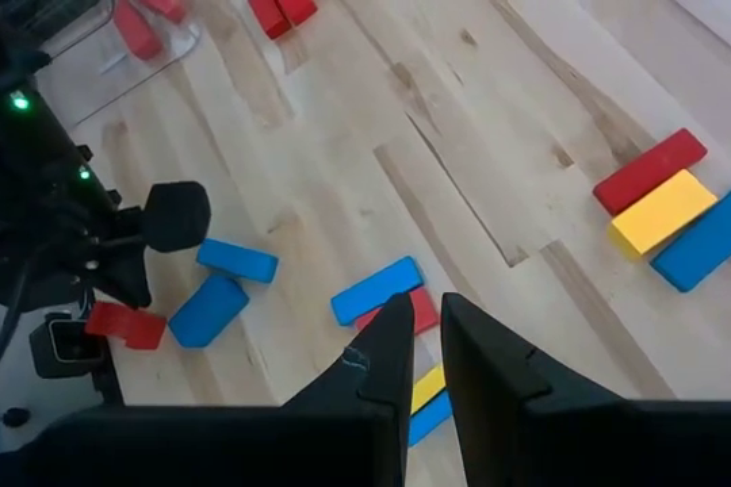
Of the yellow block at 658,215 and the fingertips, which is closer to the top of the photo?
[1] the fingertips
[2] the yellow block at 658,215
2
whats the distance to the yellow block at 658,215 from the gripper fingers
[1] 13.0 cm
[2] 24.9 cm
2
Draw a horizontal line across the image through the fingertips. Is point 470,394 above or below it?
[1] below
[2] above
1
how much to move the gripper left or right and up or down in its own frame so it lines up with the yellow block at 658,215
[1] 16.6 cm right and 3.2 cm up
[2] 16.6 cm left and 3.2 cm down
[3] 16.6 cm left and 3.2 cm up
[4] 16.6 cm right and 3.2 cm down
4
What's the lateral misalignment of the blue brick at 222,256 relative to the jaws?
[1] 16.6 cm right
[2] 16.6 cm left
2
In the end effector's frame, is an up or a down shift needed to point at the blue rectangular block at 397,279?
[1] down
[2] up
1
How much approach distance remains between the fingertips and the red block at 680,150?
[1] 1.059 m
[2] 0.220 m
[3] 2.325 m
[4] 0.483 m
2
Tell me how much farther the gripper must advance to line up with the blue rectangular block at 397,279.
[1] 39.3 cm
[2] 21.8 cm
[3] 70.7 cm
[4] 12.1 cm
2
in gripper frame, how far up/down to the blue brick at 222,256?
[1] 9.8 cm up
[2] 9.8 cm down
2
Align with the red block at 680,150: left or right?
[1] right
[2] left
1
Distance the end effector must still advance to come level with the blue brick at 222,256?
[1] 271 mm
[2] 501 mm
1
